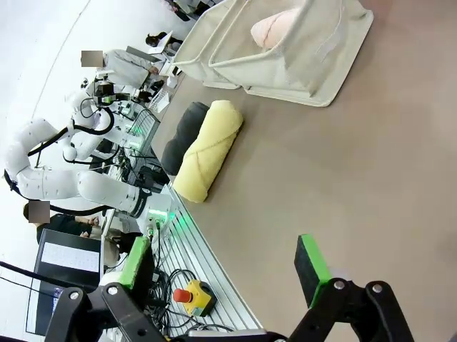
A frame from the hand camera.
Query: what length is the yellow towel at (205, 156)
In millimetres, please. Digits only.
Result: 218
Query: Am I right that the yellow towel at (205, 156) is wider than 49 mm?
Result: yes
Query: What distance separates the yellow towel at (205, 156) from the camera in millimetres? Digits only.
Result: 530
